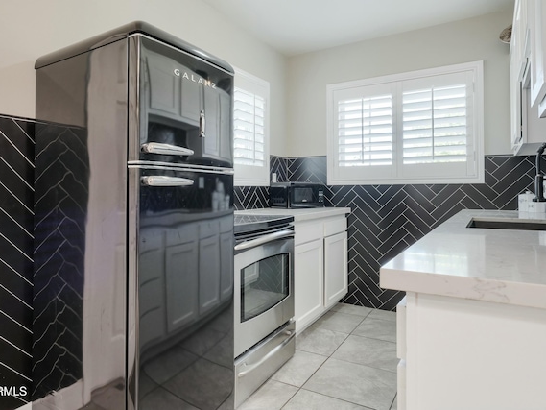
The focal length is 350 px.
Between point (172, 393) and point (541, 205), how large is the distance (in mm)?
2443

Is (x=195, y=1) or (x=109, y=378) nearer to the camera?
(x=109, y=378)

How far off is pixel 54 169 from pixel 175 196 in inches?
21.4

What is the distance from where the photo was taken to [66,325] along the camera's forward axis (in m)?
1.41

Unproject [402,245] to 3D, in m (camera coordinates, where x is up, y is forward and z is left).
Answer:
(-0.37, 3.30, -1.20)

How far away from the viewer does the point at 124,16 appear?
2.02m

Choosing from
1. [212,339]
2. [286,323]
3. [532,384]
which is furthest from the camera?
[286,323]

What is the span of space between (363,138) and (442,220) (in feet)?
3.43

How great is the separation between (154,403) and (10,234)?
93cm

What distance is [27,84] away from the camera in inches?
60.9

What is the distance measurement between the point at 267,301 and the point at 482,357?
1550mm

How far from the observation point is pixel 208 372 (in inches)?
64.0

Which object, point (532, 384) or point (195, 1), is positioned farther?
point (195, 1)

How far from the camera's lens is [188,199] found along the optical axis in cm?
148

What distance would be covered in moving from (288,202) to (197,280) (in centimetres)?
185

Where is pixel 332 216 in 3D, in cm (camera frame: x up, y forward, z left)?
(-10, 314, -53)

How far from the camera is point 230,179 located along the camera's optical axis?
175 centimetres

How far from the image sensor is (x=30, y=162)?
154 cm

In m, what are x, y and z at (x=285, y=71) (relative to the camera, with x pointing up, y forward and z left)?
(1.44, 3.82, -0.13)

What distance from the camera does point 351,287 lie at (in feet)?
11.6

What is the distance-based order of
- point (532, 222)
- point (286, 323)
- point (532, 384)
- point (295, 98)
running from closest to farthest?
point (532, 384) < point (532, 222) < point (286, 323) < point (295, 98)

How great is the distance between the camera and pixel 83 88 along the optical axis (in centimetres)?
137
